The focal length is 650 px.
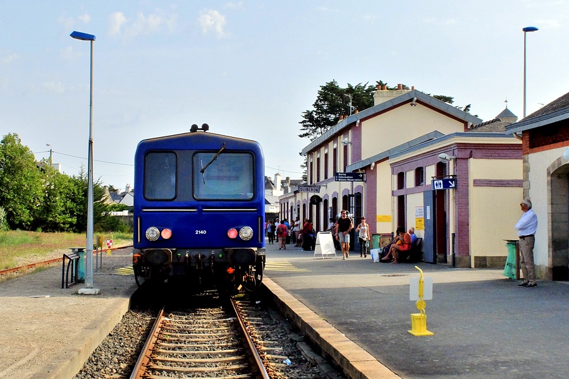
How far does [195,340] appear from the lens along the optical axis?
27.9ft

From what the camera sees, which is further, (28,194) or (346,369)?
(28,194)

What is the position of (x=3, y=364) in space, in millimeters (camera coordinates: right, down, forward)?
(-2586, 1615, 5984)

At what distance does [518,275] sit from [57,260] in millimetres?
15752

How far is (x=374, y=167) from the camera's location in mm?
27688

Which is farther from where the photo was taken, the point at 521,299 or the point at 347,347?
the point at 521,299

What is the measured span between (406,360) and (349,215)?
76.4 ft

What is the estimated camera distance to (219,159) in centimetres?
1141

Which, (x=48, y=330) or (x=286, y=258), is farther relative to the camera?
(x=286, y=258)

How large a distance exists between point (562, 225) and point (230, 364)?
8380 millimetres

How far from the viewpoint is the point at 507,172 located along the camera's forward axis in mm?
17500

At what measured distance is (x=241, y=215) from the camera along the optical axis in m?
11.2

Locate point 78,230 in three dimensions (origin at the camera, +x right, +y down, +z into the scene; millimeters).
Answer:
(-19354, 3895, 61156)

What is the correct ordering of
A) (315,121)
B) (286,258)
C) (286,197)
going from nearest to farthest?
(286,258) → (286,197) → (315,121)

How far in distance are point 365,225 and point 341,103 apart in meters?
39.5

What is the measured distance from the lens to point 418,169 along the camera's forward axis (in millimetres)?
20828

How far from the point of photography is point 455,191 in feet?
57.8

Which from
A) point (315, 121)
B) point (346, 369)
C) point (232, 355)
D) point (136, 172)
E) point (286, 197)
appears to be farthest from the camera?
point (315, 121)

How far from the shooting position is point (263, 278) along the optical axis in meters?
14.6

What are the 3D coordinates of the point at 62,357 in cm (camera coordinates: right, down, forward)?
(-213, 162, 623)

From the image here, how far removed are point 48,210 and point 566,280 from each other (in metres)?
54.3

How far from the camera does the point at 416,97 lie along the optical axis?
30.9 m

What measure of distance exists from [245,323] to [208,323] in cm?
64
